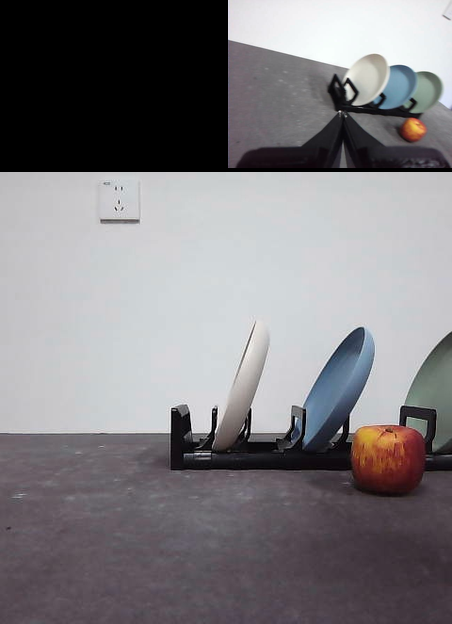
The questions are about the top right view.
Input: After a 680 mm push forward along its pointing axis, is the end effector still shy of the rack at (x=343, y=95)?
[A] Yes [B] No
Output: B
